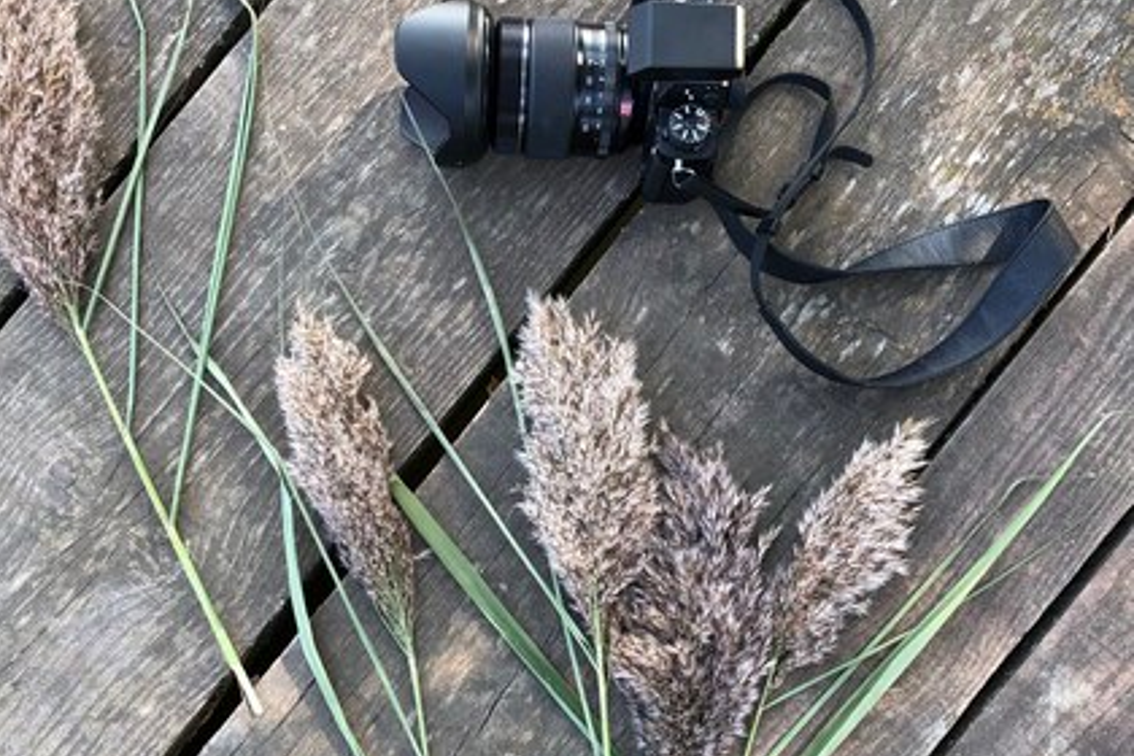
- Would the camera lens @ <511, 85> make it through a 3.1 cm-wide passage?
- No.
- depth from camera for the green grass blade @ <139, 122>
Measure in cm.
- That's 117.9 cm.
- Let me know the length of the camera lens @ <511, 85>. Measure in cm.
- Probably 11.3 cm.
